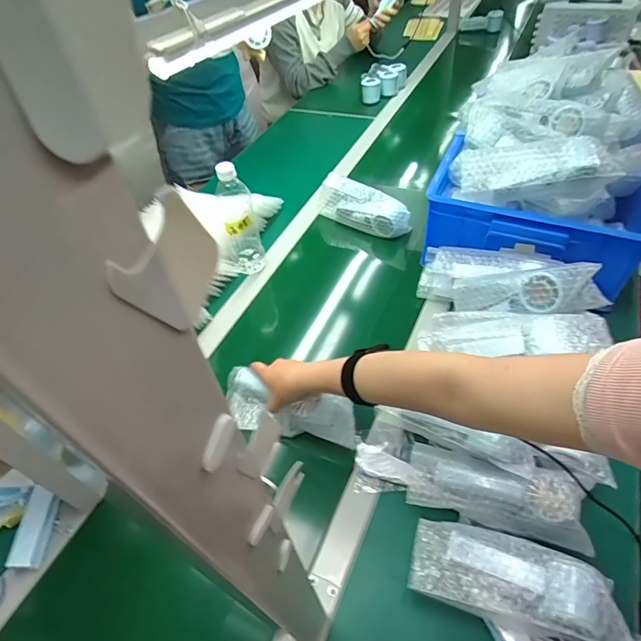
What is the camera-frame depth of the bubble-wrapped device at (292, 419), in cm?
62.5
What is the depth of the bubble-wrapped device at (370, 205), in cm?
93.0
